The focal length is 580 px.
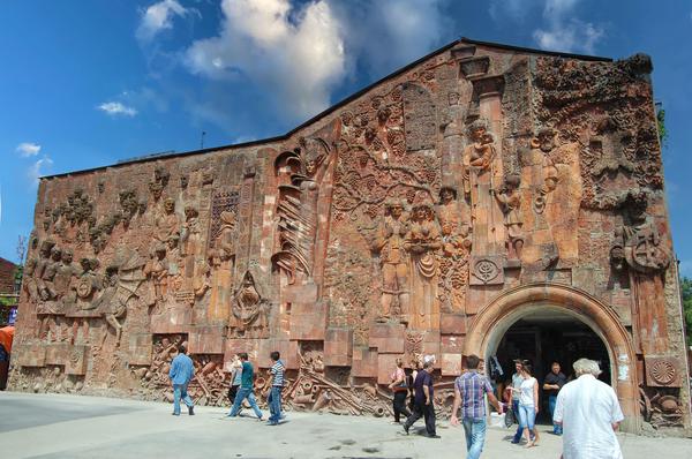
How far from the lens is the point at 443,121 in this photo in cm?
1353

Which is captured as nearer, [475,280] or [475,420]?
[475,420]

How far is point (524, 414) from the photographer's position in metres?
8.95

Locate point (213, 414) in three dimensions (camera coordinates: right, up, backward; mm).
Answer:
(-2789, -3909, -12180)

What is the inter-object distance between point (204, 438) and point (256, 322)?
5.38 m

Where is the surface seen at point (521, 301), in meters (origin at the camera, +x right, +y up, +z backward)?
(3.56, -1.46, -11.68)

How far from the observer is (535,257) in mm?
11727

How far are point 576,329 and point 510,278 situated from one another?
554cm

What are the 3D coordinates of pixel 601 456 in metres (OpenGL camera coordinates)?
(1.88, -1.67, -4.25)

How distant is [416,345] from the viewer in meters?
12.3

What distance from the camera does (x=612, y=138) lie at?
11859 millimetres

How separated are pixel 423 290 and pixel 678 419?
5249 mm

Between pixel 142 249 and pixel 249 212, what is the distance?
3.95m

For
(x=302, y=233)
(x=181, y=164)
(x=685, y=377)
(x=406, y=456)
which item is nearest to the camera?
(x=406, y=456)

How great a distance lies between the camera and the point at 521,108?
500 inches

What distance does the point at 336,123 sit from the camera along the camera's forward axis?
15008mm

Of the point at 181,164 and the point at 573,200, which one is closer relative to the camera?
the point at 573,200

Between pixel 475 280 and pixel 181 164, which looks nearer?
pixel 475 280

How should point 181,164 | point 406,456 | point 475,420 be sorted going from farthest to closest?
point 181,164 > point 406,456 > point 475,420

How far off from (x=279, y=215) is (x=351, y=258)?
239cm

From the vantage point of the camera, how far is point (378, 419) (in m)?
12.1

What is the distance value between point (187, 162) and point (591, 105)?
11014 mm

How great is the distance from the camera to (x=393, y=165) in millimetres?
13914
